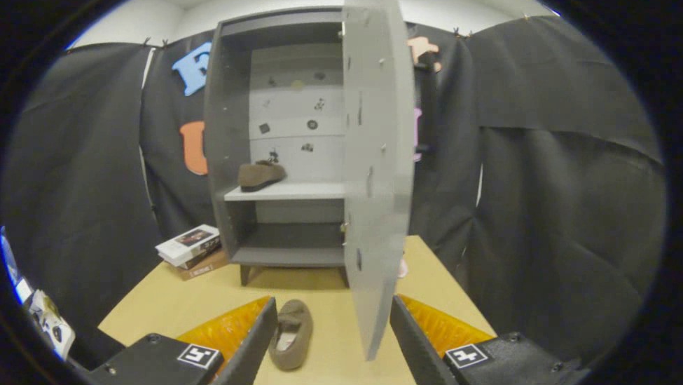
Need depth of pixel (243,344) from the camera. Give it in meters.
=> I'd estimate 0.076 m.
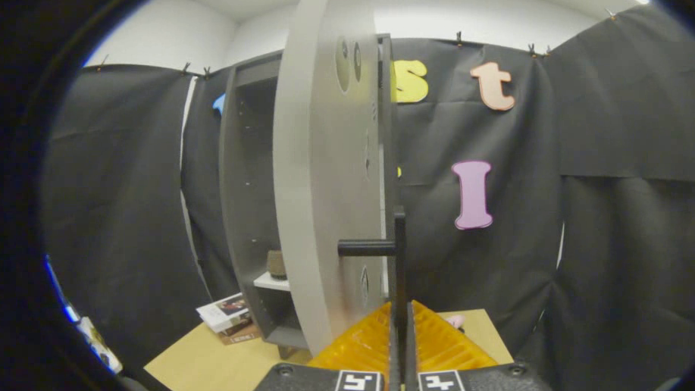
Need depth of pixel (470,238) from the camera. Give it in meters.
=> I'd estimate 0.837 m.
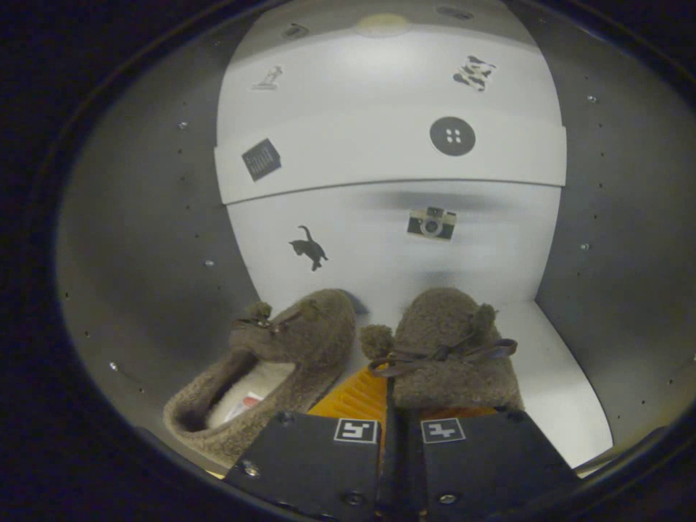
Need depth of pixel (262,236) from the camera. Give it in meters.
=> I'd estimate 0.243 m.
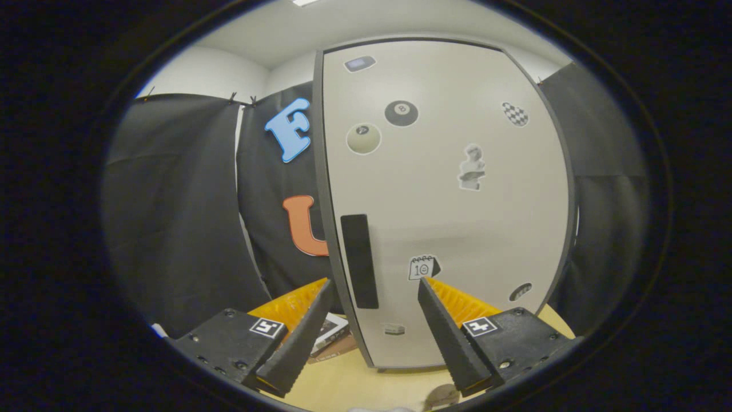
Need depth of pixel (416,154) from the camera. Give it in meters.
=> I'd estimate 0.211 m.
